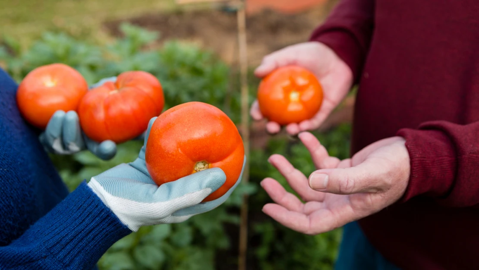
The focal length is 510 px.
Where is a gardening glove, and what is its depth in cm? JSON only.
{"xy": [154, 197], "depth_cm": 52.2}
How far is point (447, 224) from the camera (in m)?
0.590
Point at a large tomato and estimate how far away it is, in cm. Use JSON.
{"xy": [194, 144], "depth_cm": 54.0}
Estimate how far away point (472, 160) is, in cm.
52.8
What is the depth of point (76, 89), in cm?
70.3
